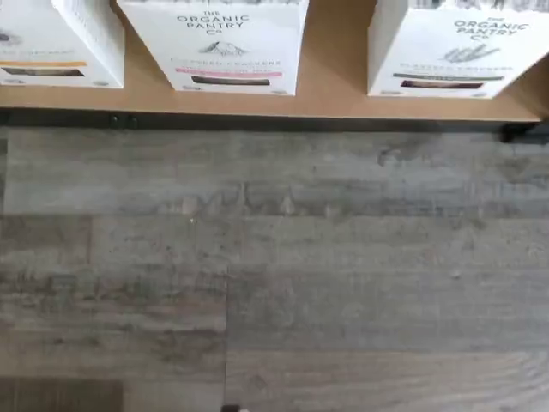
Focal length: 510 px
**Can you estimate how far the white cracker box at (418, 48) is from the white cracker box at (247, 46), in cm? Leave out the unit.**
12.9

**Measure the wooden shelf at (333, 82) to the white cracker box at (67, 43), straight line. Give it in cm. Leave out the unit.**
24.5

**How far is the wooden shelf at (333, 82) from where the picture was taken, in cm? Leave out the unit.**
51.9

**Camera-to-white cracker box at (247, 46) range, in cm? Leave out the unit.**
39.6

